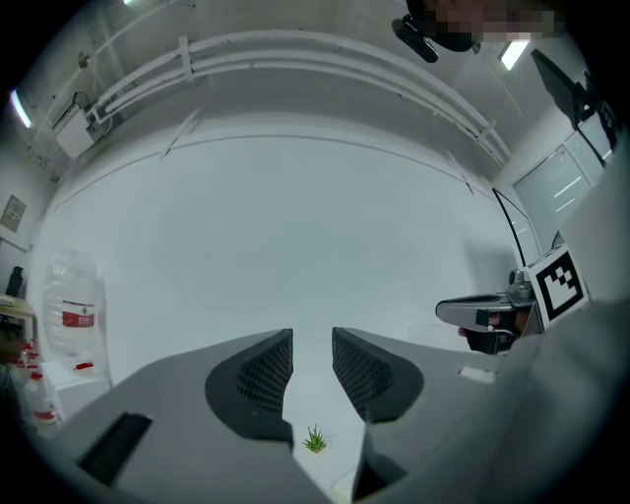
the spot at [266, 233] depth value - 0.53m
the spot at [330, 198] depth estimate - 0.64m
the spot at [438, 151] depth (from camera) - 1.27m
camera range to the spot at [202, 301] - 0.41m
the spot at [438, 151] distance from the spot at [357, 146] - 1.34m
